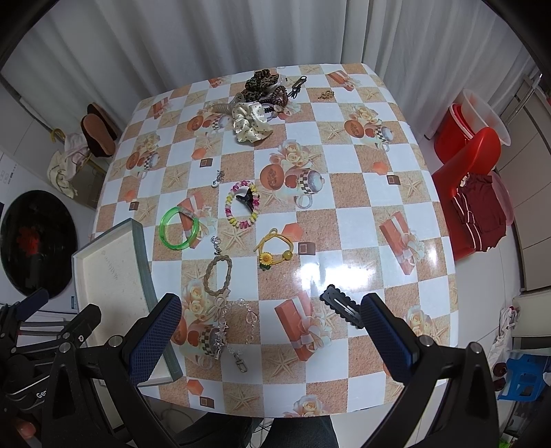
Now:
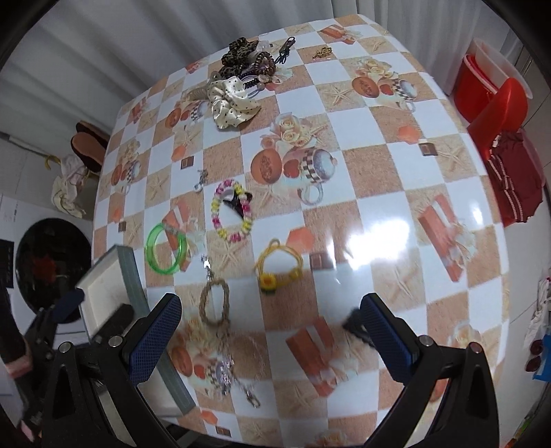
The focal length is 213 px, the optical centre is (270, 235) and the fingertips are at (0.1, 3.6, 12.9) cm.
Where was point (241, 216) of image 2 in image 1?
[251, 209]
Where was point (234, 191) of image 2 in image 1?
[248, 190]
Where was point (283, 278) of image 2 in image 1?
[277, 258]
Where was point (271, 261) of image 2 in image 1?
[269, 244]
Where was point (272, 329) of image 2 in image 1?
[265, 298]
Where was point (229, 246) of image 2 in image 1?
[237, 231]
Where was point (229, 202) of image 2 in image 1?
[242, 198]
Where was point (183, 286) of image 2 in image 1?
[190, 261]
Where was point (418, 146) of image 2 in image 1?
[386, 177]
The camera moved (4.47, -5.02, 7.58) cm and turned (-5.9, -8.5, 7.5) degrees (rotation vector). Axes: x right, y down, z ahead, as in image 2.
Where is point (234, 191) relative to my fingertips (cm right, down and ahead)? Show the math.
Same point in image 1: (248, 190)
Lens distortion: small
With the camera's turn undone = (248, 190) rotated by (5.9, 8.5, -7.5) degrees = (272, 168)
Disparity in x = 272 - 234 = 38 px
Pixels from centre = 272 - 270 = 2 px
Depth = (focal length * move right - pixels from centre * move ahead) / disparity = (213 * 4.47 - 2 * 7.58) / 38 = (952.11 - 15.16) / 38 = 936.95 / 38 = 24.7 cm
Right of the camera: about -4.3 cm
Down from the camera: about -5.2 cm
From the fingertips = (right, down, depth) - fingertips = (-4.3, -5.2, 24.7) - (0.1, 3.6, 12.9) = (-4.4, -8.8, 11.8) cm
Between the fingers? no
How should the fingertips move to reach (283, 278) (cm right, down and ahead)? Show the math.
Same point in image 1: (277, 258)
Lens distortion: small
With the camera's turn undone = (277, 258) rotated by (5.9, 8.5, -7.5) degrees = (310, 233)
Disparity in y = 233 - 278 = -45 px
Pixels from centre = 233 - 235 = -2 px
Depth = (focal length * move down - pixels from centre * move ahead) / disparity = (213 * (-5.02) - (-2) * 7.58) / (-45) = (-1069.26 - (-15.16)) / (-45) = -1054.1 / (-45) = 23.4 cm
Right of the camera = (x - centre x) * depth / focal length = (283 - 270) * 23.4 / 213 = 1.4 cm
Down from the camera = (y - centre y) * depth / focal length = (278 - 235) * 23.4 / 213 = 4.7 cm
From the fingertips = (right, down, depth) - fingertips = (1.4, 4.7, 23.4) - (0.1, 3.6, 12.9) = (1.3, 1.1, 10.5) cm
Between the fingers? no
